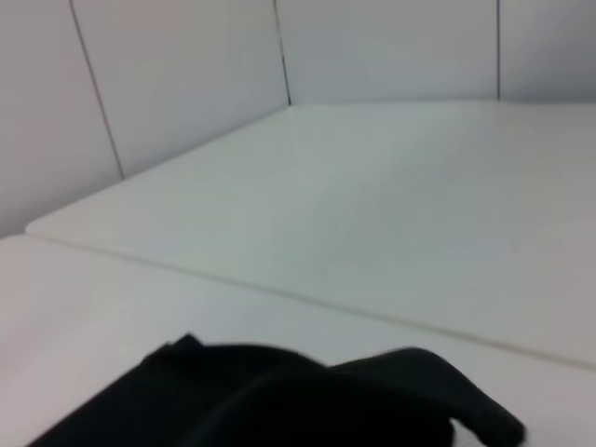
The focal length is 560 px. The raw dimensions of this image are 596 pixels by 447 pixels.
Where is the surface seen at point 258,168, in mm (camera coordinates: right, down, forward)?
(-62, -77, 770)

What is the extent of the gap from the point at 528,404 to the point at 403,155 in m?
0.459

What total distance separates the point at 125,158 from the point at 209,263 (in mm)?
374

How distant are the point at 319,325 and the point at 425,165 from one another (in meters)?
0.337

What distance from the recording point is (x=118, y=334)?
1.408ft

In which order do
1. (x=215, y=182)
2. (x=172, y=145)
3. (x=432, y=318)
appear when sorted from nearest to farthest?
(x=432, y=318)
(x=215, y=182)
(x=172, y=145)

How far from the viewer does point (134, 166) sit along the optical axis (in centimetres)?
83.9

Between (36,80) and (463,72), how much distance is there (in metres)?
0.605

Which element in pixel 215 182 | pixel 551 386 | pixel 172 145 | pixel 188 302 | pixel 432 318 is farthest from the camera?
pixel 172 145

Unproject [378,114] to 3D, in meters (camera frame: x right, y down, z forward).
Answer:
(0.123, -0.182, 0.930)

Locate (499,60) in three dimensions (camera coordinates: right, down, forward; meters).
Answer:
(0.288, -0.241, 0.839)

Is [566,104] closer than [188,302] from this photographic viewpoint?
No

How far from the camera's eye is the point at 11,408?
1.198 ft

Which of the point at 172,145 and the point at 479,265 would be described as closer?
the point at 479,265

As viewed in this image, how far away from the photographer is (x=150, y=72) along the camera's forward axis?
82.8cm

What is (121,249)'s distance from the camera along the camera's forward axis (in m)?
0.584

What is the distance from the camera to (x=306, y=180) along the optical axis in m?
0.691

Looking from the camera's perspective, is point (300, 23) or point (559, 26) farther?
point (300, 23)

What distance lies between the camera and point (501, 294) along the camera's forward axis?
39.6 cm

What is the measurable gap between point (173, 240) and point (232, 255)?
8.9 cm

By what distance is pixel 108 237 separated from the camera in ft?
2.039

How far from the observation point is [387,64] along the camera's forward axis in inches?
36.87

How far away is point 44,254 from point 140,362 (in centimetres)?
28.0
